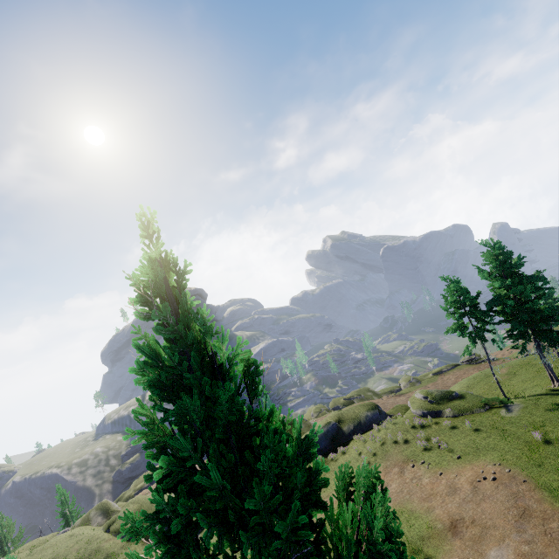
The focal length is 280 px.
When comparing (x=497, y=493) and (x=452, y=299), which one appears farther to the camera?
(x=452, y=299)

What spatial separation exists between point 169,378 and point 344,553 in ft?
8.42

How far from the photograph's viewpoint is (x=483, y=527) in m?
15.3

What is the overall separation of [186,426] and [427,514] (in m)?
22.6

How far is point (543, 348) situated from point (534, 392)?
5.35m

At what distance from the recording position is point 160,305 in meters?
3.02

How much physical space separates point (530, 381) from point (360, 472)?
35.0 meters

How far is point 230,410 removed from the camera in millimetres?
2264

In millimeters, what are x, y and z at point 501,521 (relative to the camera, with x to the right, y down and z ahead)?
(11948, 12981, 15023)

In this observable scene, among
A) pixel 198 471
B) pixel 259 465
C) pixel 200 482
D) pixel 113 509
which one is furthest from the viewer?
pixel 113 509

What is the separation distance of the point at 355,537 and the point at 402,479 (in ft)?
81.3

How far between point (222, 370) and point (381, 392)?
2575 inches

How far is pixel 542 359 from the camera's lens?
78.0ft

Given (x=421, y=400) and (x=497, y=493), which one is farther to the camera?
(x=421, y=400)

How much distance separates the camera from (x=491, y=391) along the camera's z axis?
97.5 ft

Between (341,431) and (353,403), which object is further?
(353,403)

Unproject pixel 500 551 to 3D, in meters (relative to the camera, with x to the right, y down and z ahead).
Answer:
(10.82, 13.30, 13.66)

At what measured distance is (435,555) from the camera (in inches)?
594

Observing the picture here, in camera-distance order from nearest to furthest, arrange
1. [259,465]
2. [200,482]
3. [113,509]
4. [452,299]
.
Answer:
1. [259,465]
2. [200,482]
3. [452,299]
4. [113,509]

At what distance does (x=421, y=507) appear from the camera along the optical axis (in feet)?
60.7

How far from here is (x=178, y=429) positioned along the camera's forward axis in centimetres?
223

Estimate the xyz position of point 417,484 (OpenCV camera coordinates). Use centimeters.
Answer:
(992, 1477, 2016)

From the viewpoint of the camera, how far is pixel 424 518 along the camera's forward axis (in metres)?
17.6
